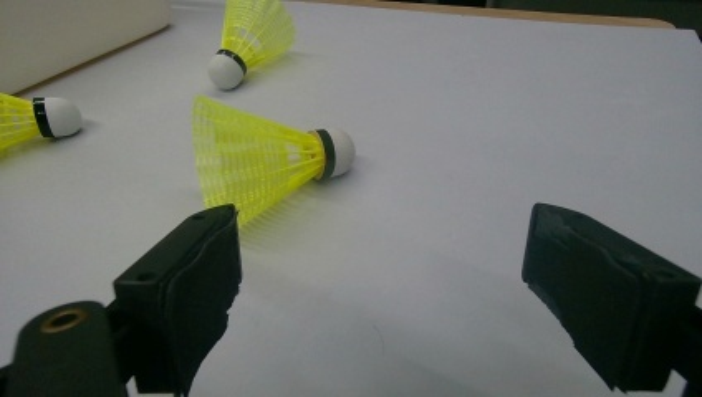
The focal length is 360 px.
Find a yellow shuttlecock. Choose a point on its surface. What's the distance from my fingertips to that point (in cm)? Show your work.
Where the fingertips would meet: at (378, 219), depth ~ 11.2 cm
Yellow shuttlecock: at (259, 157), depth ~ 15.8 cm
Forward = object depth - fingertip depth = 15.8 - 11.2 = 4.6 cm
Right of the fingertips ~ -4.9 cm
Down from the fingertips ~ -2.4 cm
Straight-line distance = sqrt(forward**2 + right**2 + down**2) = sqrt(4.6**2 + (-4.9)**2 + (-2.4)**2) = 7.1 cm
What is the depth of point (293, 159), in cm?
17.5
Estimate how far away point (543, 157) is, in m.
0.203
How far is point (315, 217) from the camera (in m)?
0.180
